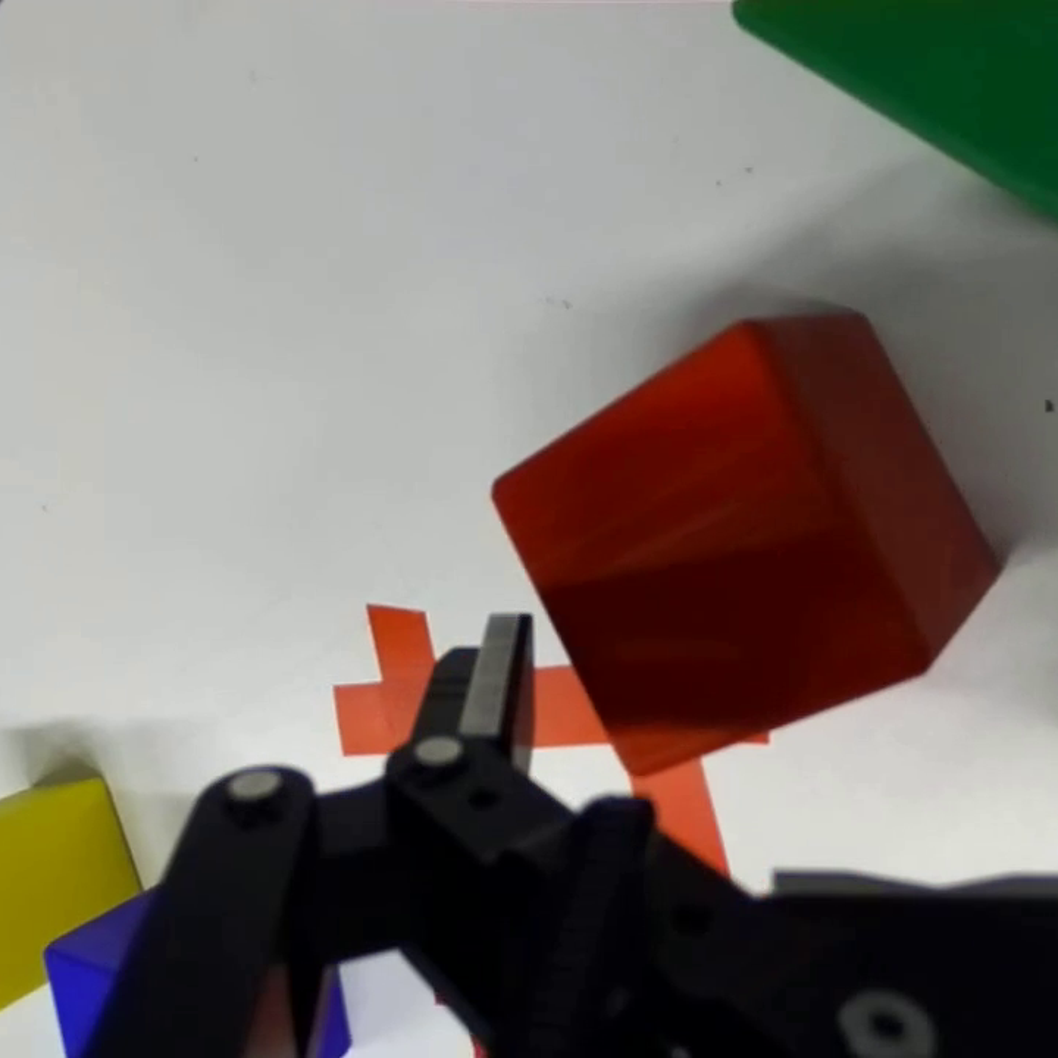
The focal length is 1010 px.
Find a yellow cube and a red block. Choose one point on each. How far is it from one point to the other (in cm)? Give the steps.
Yellow cube: at (16, 872), depth ≈ 29.0 cm
Red block: at (742, 526), depth ≈ 12.8 cm
Difference in the image plane ≈ 21.2 cm
Depth difference = 29.0 − 12.8 = 16.2 cm
Total distance = √(difference in the image plane² + depth difference²) = √(21.2² + 16.2²) = 26.7 cm
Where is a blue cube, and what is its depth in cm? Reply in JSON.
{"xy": [88, 952], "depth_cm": 24.9}
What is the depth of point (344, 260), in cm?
22.4
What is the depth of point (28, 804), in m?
0.301
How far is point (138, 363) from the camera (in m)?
0.269
